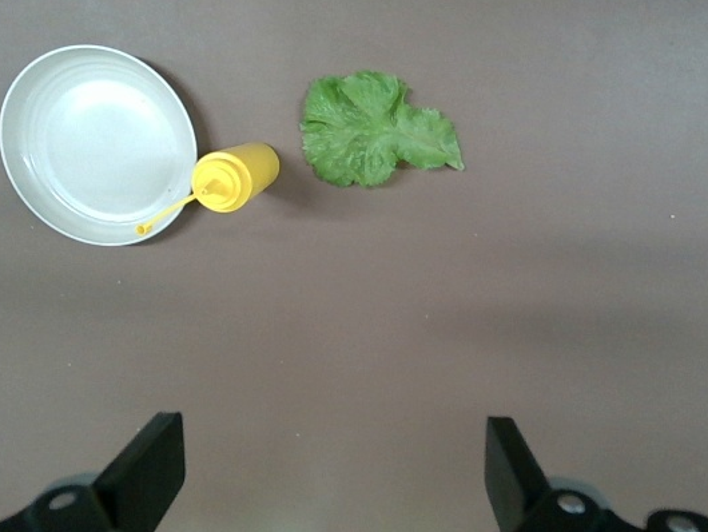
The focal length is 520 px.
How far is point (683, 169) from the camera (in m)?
0.534
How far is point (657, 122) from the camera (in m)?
0.523
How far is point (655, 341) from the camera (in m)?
0.579
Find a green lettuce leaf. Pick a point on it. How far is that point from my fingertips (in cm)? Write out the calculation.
Where the fingertips would meet: pixel (339, 428), depth: about 16.4 cm
Green lettuce leaf: pixel (362, 130), depth: about 51.7 cm
Forward = object depth - fingertip depth = 51.7 - 16.4 = 35.3 cm
Right of the fingertips: about 0.0 cm
Down from the fingertips: about -17.0 cm
Distance = sqrt(forward^2 + right^2 + down^2) = sqrt(35.3^2 + 0.0^2 + (-17.0)^2) = 39.2 cm
